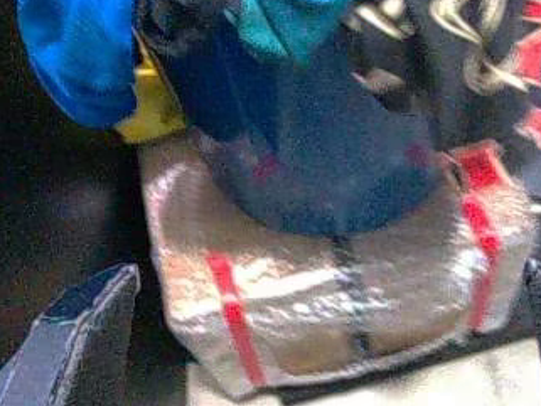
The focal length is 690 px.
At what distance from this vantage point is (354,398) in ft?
2.49

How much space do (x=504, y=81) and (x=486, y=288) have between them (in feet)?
1.18

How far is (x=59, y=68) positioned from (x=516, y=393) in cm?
58.2

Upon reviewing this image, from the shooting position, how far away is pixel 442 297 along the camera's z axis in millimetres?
624

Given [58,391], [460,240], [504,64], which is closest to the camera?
[58,391]

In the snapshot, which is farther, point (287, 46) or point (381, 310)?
point (381, 310)

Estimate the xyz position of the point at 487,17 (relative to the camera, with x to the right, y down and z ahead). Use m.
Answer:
(0.098, -0.084, 0.315)

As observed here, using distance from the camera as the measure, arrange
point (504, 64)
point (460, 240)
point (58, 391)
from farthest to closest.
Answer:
point (460, 240) > point (504, 64) > point (58, 391)

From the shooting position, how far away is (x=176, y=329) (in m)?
0.62

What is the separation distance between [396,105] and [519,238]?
27.8 cm

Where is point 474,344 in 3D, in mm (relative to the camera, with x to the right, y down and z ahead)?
(222, 155, 764)

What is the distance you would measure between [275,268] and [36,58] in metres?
0.28

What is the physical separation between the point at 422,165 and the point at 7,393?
488 millimetres

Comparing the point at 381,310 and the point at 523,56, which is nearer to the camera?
the point at 523,56

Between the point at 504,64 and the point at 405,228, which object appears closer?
the point at 504,64

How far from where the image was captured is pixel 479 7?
31.3 centimetres

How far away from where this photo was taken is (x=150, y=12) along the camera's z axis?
1.228 feet

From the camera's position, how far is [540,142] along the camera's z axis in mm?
368

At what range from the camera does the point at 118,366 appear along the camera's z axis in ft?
0.34

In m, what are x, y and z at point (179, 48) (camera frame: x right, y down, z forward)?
(-0.052, -0.088, 0.390)

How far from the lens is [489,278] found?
0.64 m

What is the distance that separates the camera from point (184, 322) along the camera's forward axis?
0.61 m

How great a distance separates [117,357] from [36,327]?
0.02 meters
